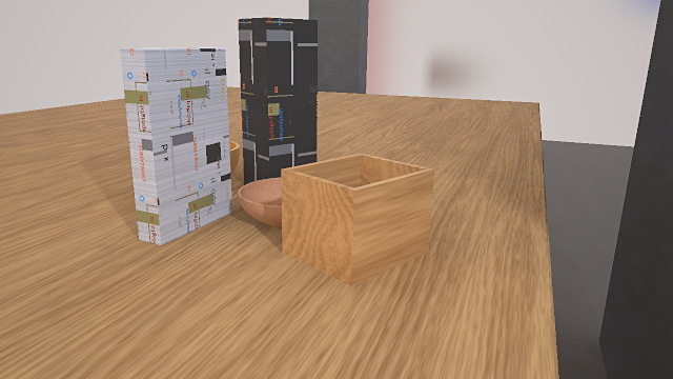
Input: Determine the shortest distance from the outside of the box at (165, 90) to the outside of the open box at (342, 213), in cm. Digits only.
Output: 8.7
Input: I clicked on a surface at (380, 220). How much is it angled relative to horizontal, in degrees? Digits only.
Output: 90
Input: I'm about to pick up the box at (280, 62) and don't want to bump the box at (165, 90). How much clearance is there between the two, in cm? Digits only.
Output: 5.7
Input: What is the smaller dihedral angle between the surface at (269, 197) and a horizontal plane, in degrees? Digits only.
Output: 46
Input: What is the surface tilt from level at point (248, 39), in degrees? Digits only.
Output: 90
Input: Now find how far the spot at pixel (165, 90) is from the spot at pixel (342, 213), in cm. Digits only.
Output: 15.9
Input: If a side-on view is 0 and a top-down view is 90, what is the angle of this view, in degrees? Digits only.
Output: 16
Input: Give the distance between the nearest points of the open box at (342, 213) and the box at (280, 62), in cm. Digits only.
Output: 11.6
